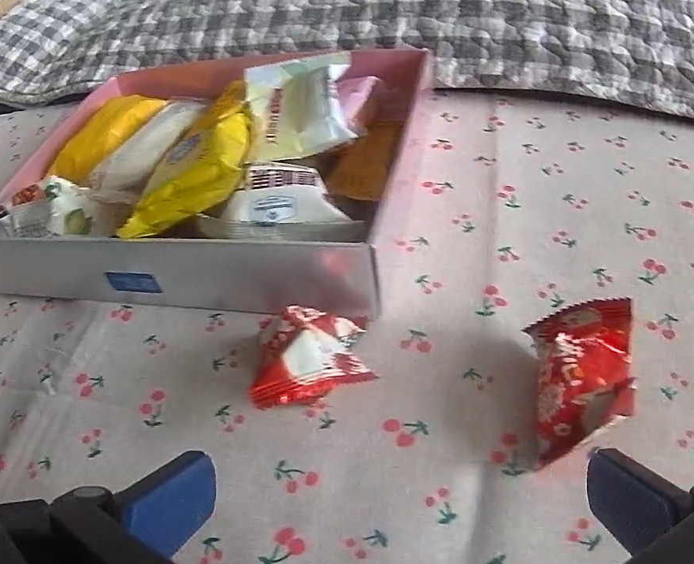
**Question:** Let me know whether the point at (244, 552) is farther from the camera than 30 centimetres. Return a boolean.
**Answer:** False

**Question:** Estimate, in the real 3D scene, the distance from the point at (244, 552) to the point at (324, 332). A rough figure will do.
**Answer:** I get 9 centimetres.

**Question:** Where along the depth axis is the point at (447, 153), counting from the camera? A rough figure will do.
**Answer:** Looks like 36 centimetres.

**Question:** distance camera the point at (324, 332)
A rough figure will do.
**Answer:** It's 23 centimetres away.

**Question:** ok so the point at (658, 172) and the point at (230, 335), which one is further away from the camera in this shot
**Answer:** The point at (658, 172), I'd say.

